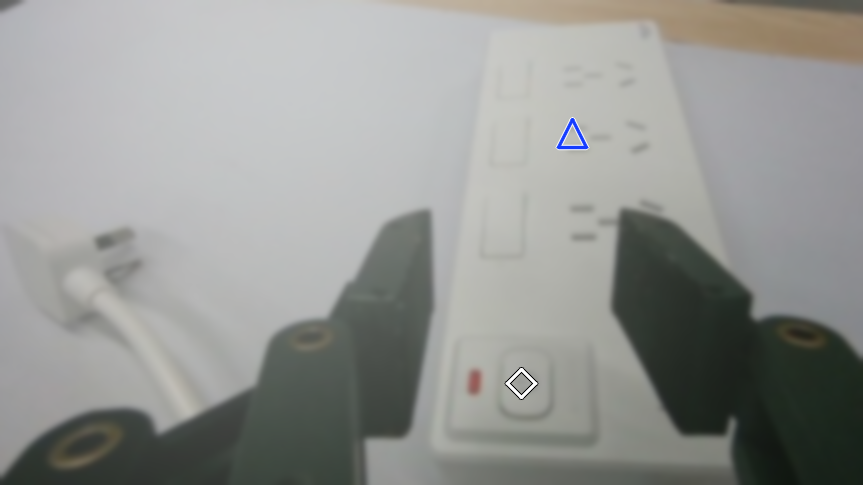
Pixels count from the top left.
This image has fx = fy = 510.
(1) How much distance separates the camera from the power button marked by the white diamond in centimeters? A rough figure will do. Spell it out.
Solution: Thirteen centimetres.
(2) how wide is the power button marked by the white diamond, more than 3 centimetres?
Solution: No.
